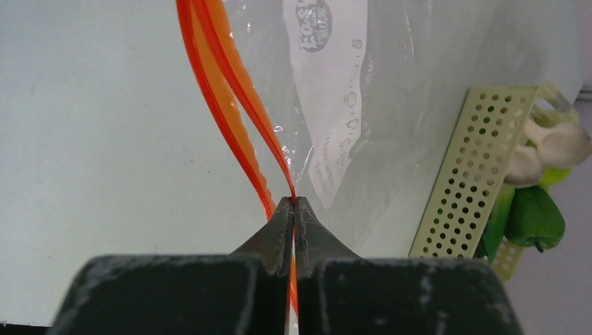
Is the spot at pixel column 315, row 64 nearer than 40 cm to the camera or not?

yep

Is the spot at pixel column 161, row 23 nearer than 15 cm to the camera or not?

nope

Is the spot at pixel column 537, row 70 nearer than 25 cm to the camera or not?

nope

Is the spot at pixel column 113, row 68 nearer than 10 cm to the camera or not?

nope

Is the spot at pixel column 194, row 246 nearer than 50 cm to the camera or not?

yep

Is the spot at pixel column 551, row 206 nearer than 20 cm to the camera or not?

nope

